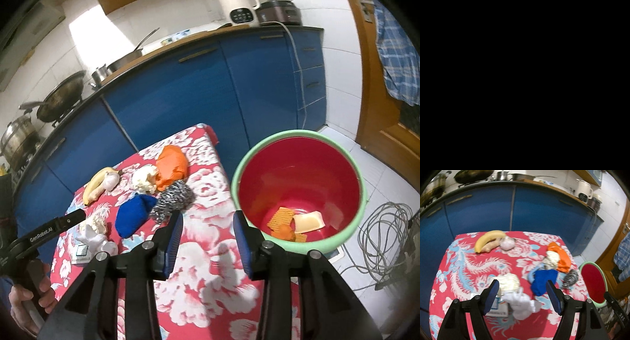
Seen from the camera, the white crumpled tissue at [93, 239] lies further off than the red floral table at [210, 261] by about 32 millimetres.
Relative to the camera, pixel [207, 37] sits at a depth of 429 millimetres.
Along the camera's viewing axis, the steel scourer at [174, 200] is 229 millimetres out.
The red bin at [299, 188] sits 380 millimetres from the camera.
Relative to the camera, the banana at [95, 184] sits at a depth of 400 millimetres.
